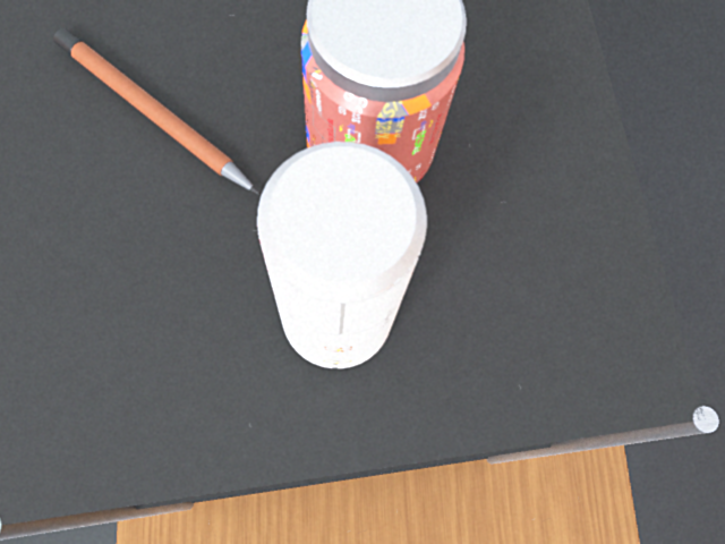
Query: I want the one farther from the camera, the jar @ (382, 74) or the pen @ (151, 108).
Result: the pen
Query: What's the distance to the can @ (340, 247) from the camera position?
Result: 21.0 centimetres
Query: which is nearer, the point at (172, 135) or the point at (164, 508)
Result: the point at (172, 135)
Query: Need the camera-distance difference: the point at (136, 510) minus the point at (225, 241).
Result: 17.2 centimetres
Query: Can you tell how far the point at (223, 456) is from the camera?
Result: 31.9 centimetres
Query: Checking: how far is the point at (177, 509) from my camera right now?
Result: 66.8 centimetres
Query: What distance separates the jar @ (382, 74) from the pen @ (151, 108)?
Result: 15.4 centimetres
